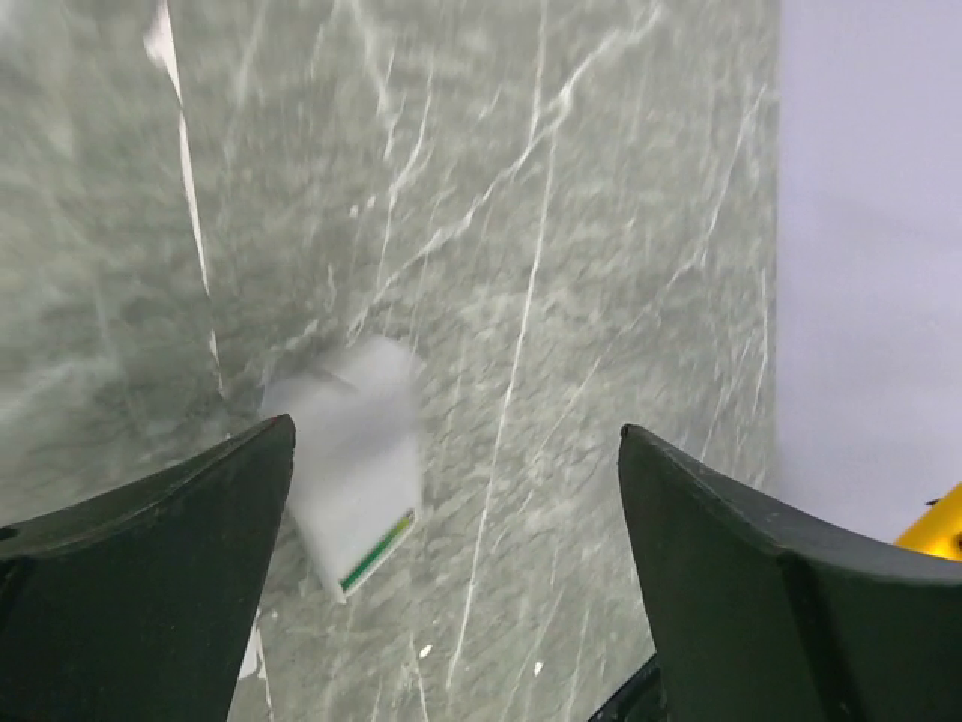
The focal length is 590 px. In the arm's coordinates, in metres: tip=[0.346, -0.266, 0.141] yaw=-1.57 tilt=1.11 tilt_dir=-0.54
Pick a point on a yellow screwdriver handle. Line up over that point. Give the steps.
Yellow screwdriver handle: at (934, 534)
Where the gripper would land: (248, 405)
Gap right in the image ≈ 0.160 m
Gap up in the image ≈ -0.041 m
Image right, in the arm's axes = (cos(yaw), sin(yaw)) = (cos(-1.57), sin(-1.57)) = (0.001, -1.000)
Image up, in the arm's axes = (-sin(yaw), cos(yaw)) = (1.000, 0.001)
Move = gap right × image right + gap up × image up = 0.160 × (0.001, -1.000) + (-0.041) × (1.000, 0.001) = (-0.041, -0.160) m
Goal = tip + move = (0.346, -0.266) + (-0.041, -0.160) = (0.305, -0.426) m
Distance to move = √((-0.041)² + (-0.160)²) = 0.165 m
Lined up already (within 0.02 m)? 0.165 ≥ 0.02, so no
